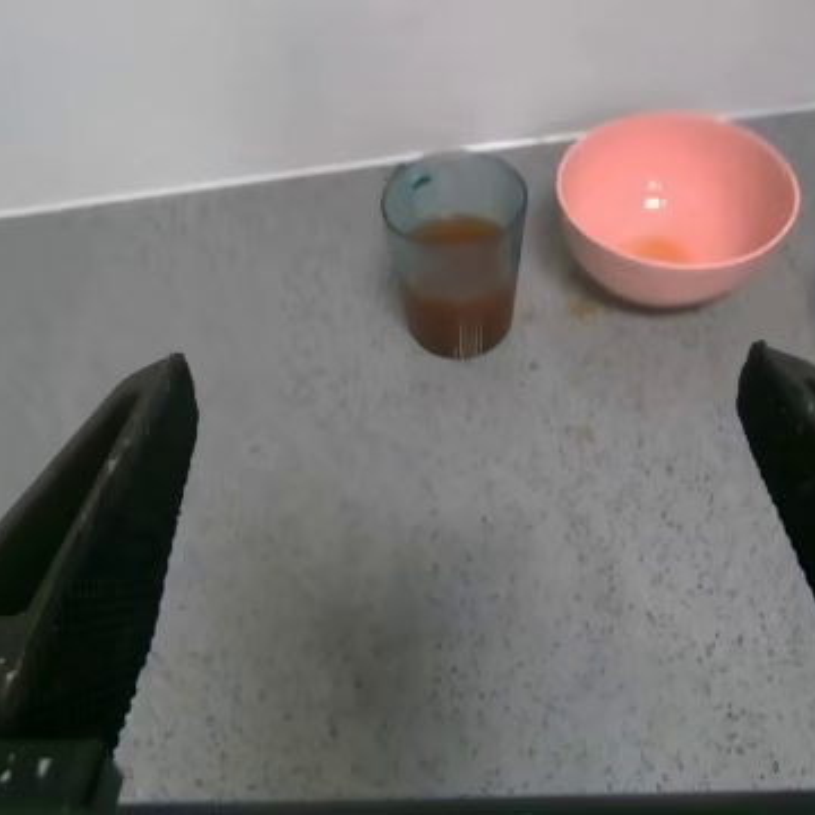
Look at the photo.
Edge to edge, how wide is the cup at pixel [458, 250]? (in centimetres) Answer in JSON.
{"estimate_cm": 7.6}
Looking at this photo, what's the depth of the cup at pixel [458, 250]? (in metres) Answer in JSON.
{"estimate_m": 0.394}
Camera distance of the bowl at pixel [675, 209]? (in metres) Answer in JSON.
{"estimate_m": 0.522}
